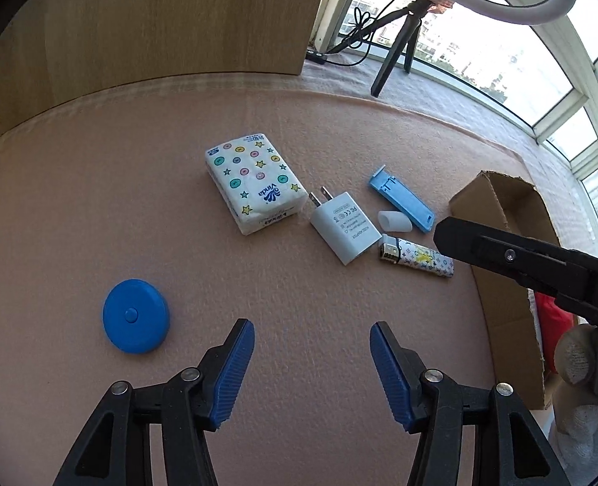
Operator: Compute the depth of the small white cap seen at x=394, y=222 in camera coordinates. (Unit: centimetres) A rough figure will do.
Robot: 21cm.
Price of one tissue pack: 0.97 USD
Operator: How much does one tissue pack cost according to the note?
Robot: One tissue pack costs 0.97 USD.
Operator: Is the blue round disc seen at x=136, y=315 at less than 8cm from the camera? Return a boolean.
Robot: False
Operator: How far away does the blue phone stand seen at x=402, y=200 sit from the point where this was shot in centimetres? A rough figure will do.
Robot: 23cm.
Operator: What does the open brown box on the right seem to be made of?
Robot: It seems to be made of cardboard.
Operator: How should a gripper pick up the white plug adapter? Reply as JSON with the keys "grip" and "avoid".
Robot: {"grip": "hold it by the sides of its plastic body", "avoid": "pressing on or bending the metal prongs"}
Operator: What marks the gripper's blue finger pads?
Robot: Fine parallel ridges
